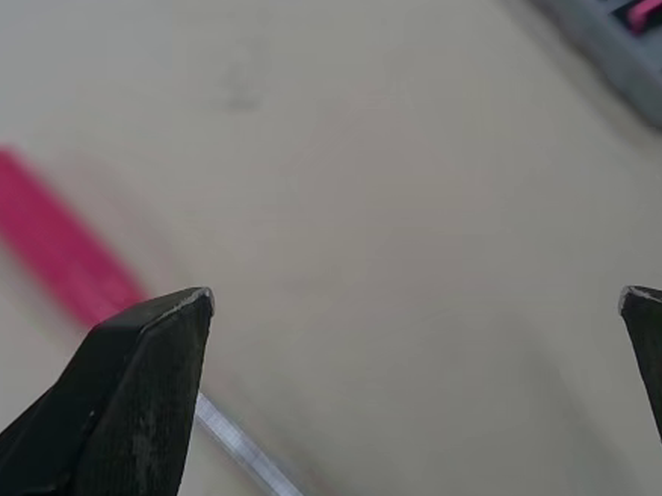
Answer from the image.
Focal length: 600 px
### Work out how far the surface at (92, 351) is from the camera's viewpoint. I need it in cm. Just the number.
7.1

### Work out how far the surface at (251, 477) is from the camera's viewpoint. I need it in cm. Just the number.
15.4

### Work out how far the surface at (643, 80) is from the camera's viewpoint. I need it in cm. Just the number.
20.8

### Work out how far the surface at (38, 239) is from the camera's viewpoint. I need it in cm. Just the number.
16.4

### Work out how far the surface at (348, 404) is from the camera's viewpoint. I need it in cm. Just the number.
16.4

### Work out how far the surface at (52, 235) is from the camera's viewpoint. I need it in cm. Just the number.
16.6

